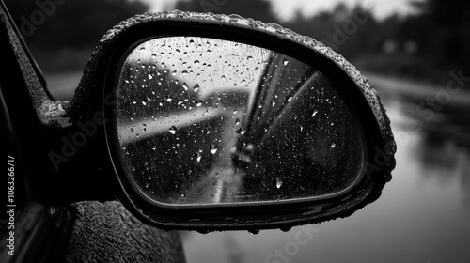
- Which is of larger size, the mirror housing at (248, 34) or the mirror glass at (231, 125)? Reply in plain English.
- Regardless of how they appear in the image, the bigger of the mirror housing at (248, 34) and the mirror glass at (231, 125) is the mirror housing.
